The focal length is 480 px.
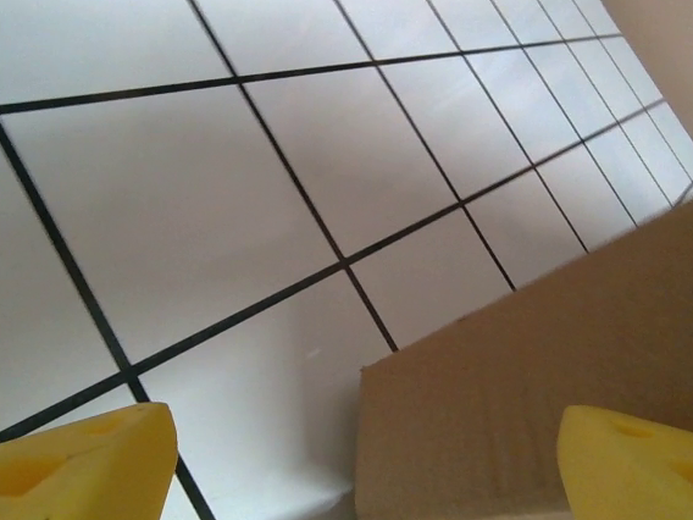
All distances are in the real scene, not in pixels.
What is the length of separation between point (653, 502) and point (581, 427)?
20 mm

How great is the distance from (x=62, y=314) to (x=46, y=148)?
60 mm

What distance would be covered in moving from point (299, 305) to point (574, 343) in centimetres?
11.5

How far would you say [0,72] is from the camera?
0.557ft

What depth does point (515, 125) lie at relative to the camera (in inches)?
14.01

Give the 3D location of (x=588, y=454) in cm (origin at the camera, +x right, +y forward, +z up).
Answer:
(4.2, 8.3, -3.4)

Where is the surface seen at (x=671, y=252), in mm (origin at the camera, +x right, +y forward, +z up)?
(66, 96, 2)

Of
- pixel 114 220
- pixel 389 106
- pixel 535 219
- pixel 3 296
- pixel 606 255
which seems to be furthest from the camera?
pixel 535 219

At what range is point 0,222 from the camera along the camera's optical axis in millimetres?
152

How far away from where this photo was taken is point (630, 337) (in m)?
0.097

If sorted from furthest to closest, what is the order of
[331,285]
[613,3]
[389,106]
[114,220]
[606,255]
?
[613,3] > [389,106] > [331,285] > [114,220] > [606,255]

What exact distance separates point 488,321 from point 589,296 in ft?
0.104

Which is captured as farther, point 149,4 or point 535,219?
point 535,219

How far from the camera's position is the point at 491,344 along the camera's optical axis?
13.1 centimetres

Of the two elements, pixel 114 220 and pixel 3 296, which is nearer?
pixel 3 296

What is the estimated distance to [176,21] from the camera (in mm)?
220

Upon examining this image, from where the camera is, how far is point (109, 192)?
174 mm

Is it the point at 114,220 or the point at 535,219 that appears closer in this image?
the point at 114,220

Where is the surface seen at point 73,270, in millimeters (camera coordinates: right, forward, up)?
(-89, 159, -3)

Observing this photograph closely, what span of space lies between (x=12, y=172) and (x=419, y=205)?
181 mm

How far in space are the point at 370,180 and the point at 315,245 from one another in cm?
5.6

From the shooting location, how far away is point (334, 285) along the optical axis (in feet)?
0.695

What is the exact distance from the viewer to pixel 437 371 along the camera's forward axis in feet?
0.482
